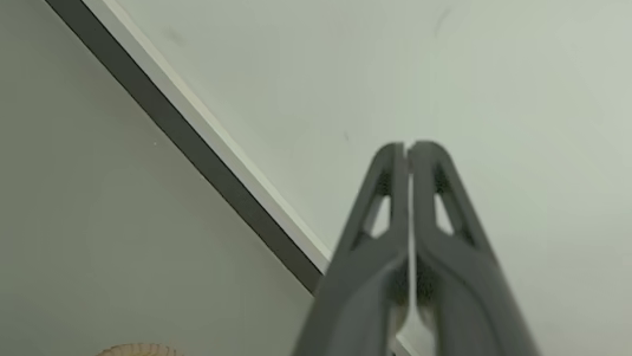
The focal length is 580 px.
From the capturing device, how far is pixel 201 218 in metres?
0.754

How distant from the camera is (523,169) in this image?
0.647 m

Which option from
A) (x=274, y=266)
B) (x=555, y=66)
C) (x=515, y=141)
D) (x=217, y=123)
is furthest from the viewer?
(x=274, y=266)

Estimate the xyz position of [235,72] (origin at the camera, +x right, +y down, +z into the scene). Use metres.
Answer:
(-0.091, -0.122, 0.670)

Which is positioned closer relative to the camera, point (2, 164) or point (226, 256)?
point (2, 164)

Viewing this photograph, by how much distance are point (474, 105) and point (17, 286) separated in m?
0.471

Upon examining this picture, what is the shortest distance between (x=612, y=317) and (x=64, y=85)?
74.0 cm

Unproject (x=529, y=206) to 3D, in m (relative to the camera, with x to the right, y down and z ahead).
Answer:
(0.258, 0.035, 0.676)

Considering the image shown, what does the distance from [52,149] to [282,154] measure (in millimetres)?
249

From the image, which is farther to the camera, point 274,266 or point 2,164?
point 274,266

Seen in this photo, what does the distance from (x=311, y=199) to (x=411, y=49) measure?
257 millimetres

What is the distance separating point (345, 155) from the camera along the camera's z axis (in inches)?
27.68

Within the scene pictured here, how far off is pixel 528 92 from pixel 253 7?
0.308 m

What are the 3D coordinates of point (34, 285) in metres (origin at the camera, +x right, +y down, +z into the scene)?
(-0.250, 0.095, 0.565)

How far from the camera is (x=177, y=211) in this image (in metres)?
0.728

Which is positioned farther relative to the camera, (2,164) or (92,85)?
(92,85)

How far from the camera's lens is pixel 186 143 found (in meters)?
0.746

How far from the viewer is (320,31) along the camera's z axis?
0.607 m

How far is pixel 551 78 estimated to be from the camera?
569 millimetres

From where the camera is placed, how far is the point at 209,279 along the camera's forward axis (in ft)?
2.396

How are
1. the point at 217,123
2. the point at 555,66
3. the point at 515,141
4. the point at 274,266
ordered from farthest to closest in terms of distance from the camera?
the point at 274,266 → the point at 217,123 → the point at 515,141 → the point at 555,66

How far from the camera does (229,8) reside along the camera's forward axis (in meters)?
0.620

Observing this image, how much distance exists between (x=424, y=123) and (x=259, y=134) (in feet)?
0.672
